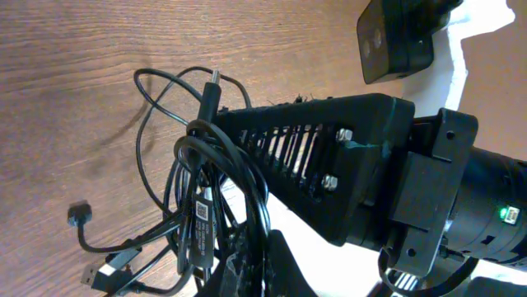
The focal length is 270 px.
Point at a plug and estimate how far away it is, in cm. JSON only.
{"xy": [79, 211], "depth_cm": 23.2}
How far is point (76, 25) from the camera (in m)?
0.234
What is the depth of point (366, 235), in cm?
11.2
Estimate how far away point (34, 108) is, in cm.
21.5
